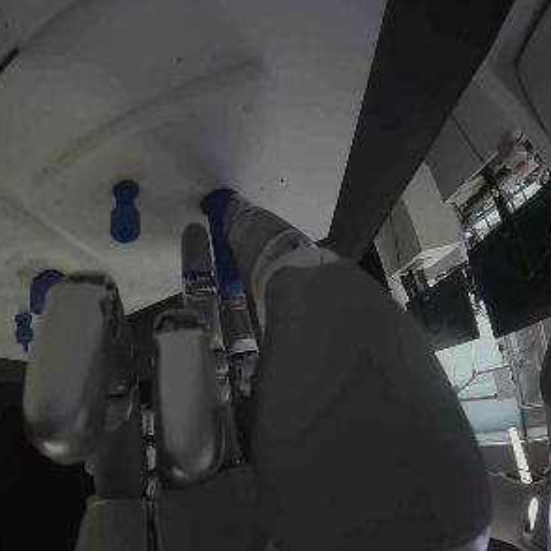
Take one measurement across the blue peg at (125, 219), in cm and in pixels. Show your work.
Physical span ~ 2.4 cm
Edges: (125, 180), (125, 244)
Apparent span = 244 - 180 = 64 px
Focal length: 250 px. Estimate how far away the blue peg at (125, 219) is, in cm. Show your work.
Depth = focal length * physical span / apparent span = 250 * 2.4 / 64 = 9.4 cm
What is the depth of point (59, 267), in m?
0.12
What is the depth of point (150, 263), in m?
0.16
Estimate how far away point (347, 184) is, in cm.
18.0
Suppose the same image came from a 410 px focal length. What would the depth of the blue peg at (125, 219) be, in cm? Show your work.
Depth = focal length * physical span / apparent span = 410 * 2.4 / 64 = 15.4 cm
